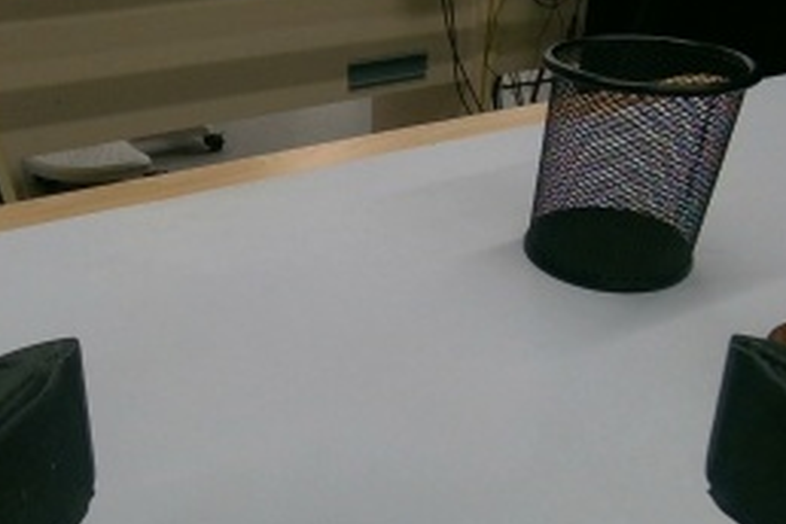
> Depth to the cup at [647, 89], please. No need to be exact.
The cup at [647, 89] sits about 26 centimetres away.
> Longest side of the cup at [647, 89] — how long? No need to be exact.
Estimated 12 centimetres.
